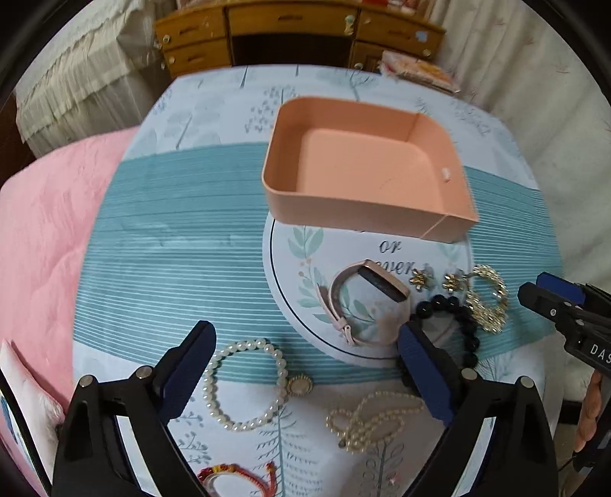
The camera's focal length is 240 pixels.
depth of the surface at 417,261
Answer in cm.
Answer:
About 19.5 cm.
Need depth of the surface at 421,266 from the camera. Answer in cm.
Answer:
19.4 cm or so.
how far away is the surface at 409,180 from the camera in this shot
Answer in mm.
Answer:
The surface at 409,180 sits about 222 mm away.
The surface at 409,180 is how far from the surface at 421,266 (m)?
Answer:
Around 0.095 m, point to point.
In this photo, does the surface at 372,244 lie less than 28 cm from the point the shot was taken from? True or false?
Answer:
true
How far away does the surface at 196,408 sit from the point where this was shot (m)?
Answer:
0.150 m from the camera.
